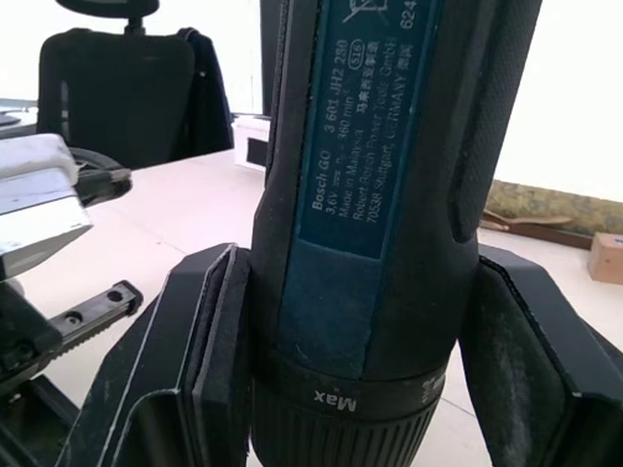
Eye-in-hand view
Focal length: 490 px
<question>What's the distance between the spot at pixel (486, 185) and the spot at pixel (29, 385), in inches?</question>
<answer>5.4</answer>
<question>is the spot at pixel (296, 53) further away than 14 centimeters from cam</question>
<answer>Nope.</answer>
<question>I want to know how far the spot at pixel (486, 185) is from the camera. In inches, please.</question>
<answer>2.7</answer>
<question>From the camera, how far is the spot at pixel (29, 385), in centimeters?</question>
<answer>13.6</answer>
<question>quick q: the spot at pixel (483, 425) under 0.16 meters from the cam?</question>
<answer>Yep.</answer>
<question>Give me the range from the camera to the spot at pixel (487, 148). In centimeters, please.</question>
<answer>6.5</answer>
